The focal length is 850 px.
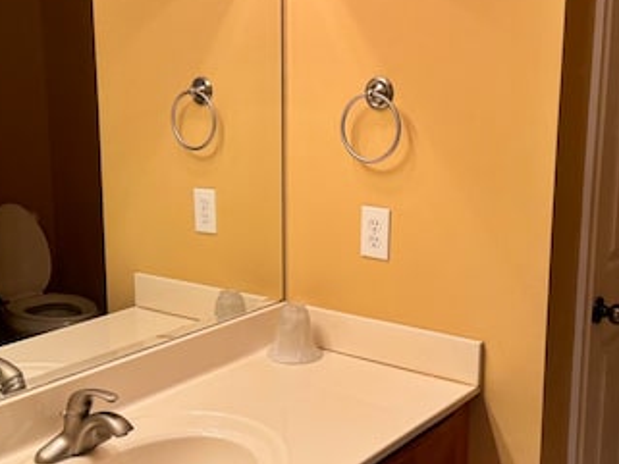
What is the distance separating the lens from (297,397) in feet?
5.90

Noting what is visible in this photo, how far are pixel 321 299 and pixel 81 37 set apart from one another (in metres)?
0.83

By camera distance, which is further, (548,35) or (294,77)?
(294,77)

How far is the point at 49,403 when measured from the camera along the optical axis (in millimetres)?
1575

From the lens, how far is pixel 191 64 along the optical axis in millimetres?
2013

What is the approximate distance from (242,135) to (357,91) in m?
0.31

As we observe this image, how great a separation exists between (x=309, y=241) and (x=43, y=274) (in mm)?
680

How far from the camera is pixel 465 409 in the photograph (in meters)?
1.90

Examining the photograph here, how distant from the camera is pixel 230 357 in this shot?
2001mm

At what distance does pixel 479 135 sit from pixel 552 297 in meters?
0.37

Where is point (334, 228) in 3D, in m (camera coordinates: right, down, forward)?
(0.06, -0.01, 2.05)

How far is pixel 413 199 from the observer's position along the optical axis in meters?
1.91

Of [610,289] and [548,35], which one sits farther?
[610,289]

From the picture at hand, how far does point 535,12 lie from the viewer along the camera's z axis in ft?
5.57

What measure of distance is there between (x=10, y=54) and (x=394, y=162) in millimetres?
845

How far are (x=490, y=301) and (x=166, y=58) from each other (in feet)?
3.01

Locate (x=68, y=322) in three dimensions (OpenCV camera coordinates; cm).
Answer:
(-50, 19, 173)

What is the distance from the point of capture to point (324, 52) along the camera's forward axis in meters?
2.00

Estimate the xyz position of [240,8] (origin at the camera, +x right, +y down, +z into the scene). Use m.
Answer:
(-0.17, -0.53, 2.03)

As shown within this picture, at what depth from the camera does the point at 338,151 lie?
2.01 metres
